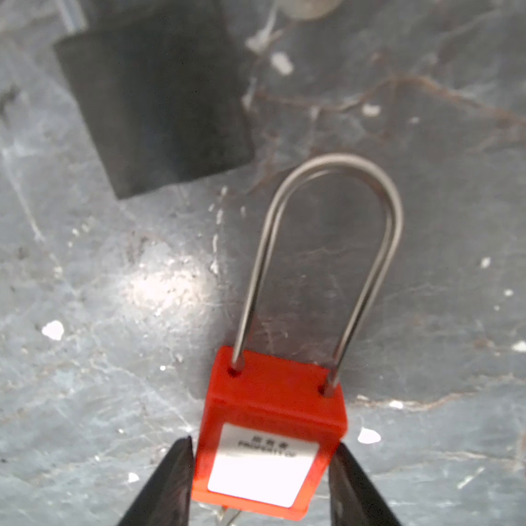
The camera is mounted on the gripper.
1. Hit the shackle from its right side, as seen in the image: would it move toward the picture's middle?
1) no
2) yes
2) yes
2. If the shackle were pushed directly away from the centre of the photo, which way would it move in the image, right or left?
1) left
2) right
2) right
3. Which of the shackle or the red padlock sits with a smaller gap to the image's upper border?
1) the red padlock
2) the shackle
2) the shackle
